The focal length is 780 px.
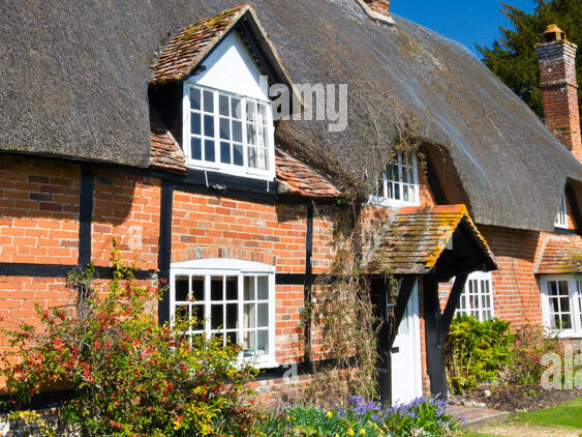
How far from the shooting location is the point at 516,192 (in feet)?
48.1

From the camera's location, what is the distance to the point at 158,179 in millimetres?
8573

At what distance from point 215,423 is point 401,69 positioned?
8.64 metres

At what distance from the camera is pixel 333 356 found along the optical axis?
10.5m

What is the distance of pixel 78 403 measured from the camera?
7.40m

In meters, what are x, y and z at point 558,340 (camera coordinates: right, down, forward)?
(5.35, 2.40, 15.87)

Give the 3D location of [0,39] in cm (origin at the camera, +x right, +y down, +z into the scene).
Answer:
(-279, -172, 740)

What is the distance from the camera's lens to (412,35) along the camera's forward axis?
708 inches

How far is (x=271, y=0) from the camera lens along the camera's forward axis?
12.8 m

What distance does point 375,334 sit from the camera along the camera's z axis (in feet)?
36.7

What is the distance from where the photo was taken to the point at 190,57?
353 inches

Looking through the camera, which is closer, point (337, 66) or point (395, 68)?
point (337, 66)

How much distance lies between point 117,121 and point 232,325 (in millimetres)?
3081

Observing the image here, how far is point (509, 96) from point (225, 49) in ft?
41.3

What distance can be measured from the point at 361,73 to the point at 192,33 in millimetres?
3583

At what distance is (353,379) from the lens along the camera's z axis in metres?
10.8

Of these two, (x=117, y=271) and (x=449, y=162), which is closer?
(x=117, y=271)

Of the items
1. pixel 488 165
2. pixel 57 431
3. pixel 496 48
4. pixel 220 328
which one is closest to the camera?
pixel 57 431

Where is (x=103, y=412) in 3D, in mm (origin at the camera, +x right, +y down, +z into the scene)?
(-1694, 1741, 7255)

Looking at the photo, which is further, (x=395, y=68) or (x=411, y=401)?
(x=395, y=68)

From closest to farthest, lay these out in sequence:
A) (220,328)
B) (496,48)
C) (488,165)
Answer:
1. (220,328)
2. (488,165)
3. (496,48)

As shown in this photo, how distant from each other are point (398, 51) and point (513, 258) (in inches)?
187

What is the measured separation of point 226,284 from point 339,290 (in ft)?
5.99
